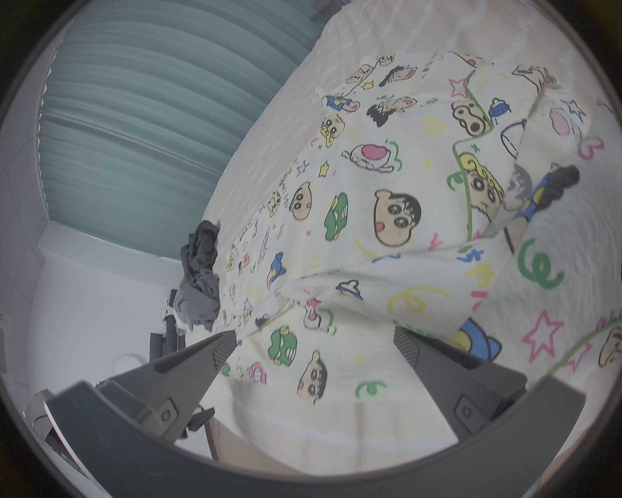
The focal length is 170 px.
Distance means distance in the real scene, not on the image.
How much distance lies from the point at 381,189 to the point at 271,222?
0.621 feet

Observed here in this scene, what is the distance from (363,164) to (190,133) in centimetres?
162.7

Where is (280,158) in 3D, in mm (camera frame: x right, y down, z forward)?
(-67, -199, 342)

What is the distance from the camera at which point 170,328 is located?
162.4cm

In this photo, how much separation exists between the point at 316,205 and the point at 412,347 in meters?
0.181

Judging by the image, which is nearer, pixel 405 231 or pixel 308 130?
pixel 405 231

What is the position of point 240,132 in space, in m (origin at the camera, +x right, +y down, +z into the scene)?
(-0.593, -0.980, 1.184)

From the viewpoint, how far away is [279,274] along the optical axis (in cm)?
21.9

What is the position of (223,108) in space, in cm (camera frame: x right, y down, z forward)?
(-68.5, -109.7, 98.3)

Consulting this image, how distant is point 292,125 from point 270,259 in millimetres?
343

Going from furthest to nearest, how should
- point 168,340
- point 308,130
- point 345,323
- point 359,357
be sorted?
point 168,340 → point 308,130 → point 345,323 → point 359,357

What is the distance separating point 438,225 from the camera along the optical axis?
98 millimetres

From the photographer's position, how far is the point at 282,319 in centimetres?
18.0

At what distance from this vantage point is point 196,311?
0.390 metres

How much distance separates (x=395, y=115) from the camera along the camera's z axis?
0.135m

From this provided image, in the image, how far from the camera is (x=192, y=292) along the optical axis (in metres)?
0.417

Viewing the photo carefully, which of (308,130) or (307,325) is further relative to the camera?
(308,130)

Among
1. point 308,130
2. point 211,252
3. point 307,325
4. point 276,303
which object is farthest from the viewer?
point 211,252

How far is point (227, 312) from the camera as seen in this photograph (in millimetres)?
332

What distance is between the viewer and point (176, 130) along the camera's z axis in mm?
965

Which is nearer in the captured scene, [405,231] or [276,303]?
[405,231]

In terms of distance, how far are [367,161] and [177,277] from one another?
280.0 centimetres
